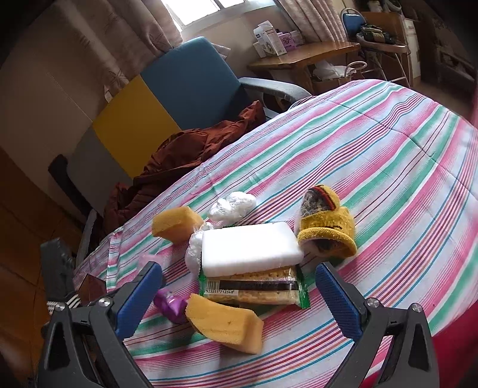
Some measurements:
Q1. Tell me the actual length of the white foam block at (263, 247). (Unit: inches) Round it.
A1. approx. 4 in

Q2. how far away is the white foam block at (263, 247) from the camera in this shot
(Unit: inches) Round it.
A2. approx. 7 in

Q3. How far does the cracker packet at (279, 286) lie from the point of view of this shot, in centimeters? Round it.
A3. approx. 17 cm

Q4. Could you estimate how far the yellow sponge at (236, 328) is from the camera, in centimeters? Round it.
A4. approx. 12 cm

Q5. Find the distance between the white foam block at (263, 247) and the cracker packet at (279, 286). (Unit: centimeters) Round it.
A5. approx. 4 cm

